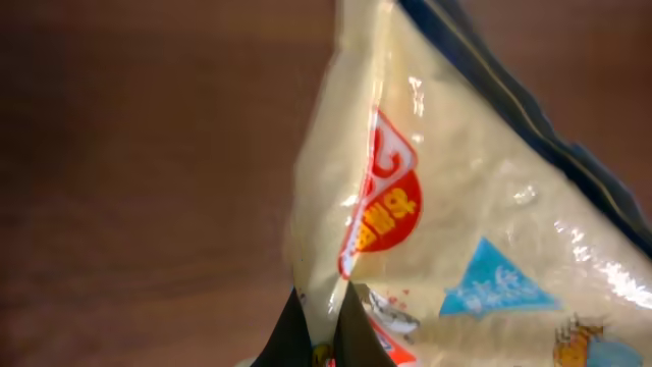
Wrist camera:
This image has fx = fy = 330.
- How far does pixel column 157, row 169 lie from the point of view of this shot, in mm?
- Around 338 millimeters.
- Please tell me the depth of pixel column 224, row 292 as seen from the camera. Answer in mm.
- Around 352 millimeters.
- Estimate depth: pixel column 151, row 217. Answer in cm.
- Around 33.4 centimeters.
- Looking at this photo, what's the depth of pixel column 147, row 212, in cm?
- Around 33.4 centimeters.
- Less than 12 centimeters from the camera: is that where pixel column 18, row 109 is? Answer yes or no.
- No.
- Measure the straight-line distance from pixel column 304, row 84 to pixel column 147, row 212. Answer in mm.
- Around 220 millimeters.
